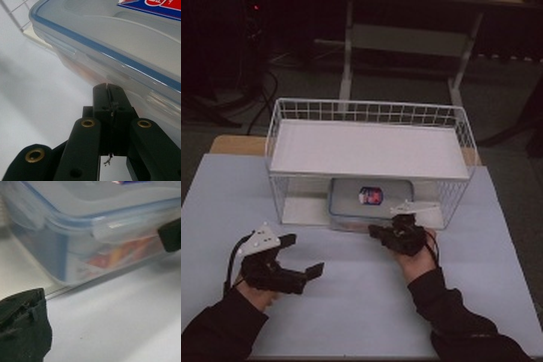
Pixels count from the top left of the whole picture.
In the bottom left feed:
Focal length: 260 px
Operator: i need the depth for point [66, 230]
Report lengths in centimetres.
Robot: 19.3 centimetres
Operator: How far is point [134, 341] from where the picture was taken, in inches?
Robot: 8.3 inches
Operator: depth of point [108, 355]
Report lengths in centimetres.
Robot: 20.0 centimetres
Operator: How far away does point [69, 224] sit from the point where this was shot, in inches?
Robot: 7.5 inches
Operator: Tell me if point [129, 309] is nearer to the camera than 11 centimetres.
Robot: no
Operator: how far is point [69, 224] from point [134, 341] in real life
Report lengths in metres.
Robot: 0.104 metres
